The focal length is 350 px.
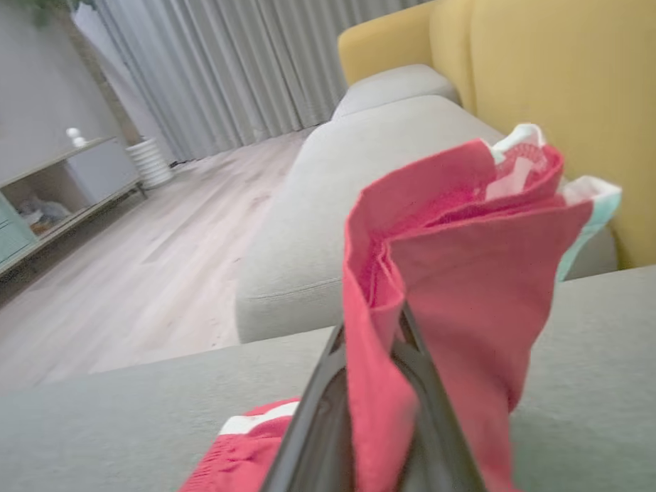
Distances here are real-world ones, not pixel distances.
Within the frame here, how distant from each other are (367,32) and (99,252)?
213.4 centimetres

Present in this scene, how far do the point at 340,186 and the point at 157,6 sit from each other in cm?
350.5

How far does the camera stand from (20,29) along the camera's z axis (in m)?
2.623

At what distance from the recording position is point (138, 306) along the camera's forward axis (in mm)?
1381

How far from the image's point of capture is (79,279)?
1855 mm

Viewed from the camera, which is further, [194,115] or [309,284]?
[194,115]

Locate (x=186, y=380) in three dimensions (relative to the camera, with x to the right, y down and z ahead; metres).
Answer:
(-0.133, 0.128, 0.340)

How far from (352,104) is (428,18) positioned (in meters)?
1.032

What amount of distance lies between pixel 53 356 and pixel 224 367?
1284 millimetres

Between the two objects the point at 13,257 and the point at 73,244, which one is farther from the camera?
the point at 73,244

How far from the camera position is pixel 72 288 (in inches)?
69.53

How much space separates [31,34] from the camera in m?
2.689

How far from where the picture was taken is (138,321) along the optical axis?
4.208ft

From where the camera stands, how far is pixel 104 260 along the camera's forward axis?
1963 mm

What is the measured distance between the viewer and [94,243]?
2.318 meters

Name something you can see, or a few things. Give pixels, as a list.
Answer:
- red cloth (457, 271)

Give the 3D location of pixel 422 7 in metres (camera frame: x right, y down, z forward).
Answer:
(0.603, -1.518, 2.252)

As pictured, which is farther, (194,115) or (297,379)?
(194,115)
